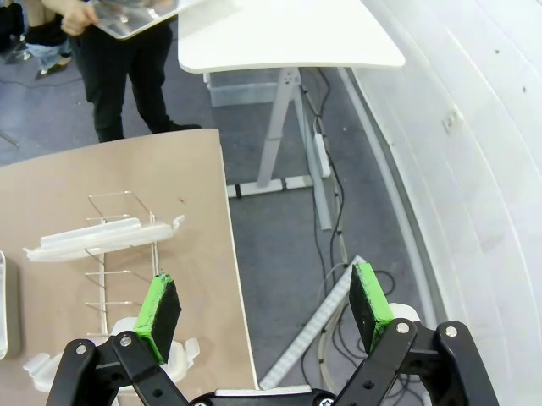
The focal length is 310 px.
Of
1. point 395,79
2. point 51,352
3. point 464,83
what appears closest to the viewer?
point 51,352

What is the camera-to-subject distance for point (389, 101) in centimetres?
155.5

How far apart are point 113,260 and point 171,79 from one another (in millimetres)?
1634

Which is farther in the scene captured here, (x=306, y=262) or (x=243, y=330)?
(x=306, y=262)

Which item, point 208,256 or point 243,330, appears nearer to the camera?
point 243,330

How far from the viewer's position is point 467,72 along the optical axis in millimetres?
952

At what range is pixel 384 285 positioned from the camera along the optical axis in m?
1.39

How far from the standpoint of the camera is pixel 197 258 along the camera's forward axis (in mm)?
451

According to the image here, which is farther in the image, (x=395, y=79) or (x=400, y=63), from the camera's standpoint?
(x=395, y=79)

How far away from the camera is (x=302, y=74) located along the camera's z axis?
1882 mm

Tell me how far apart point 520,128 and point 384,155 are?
91.1 cm

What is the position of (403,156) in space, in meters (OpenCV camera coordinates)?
(0.701, -0.280, 1.521)

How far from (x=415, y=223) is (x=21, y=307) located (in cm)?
162.2

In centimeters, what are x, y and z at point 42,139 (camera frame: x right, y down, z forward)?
(-135.5, -41.9, 144.3)

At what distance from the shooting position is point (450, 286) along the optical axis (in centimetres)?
124.6

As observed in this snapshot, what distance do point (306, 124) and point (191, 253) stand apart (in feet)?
4.57

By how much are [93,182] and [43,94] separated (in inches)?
70.50

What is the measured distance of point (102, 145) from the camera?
512 millimetres

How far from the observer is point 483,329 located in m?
1.02

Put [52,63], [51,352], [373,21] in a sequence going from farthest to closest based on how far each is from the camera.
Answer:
[52,63] → [373,21] → [51,352]

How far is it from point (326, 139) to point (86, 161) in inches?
54.85

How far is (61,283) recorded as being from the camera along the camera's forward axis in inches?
16.03

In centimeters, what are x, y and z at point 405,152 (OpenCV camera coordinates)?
(70.2, -29.9, 149.8)
